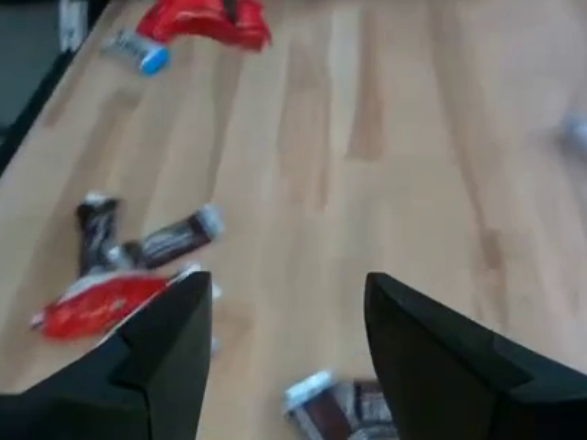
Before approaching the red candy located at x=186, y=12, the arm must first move 0.049 m to the left and 0.072 m up.
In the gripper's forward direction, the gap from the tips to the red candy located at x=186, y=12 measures 0.185 m.
